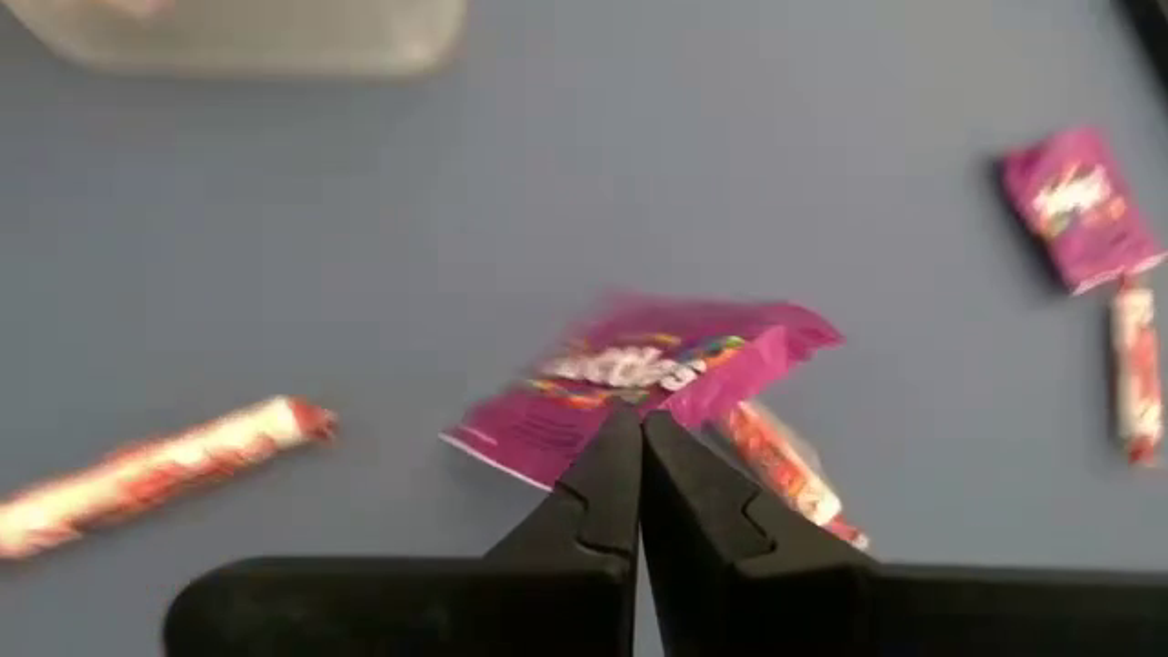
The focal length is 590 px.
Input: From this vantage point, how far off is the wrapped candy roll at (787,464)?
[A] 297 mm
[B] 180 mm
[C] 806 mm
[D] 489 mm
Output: [B]
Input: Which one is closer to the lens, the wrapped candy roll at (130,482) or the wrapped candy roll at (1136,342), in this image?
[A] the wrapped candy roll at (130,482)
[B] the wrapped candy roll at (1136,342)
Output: [A]
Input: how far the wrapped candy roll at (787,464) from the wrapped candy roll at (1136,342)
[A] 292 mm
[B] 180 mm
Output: [B]
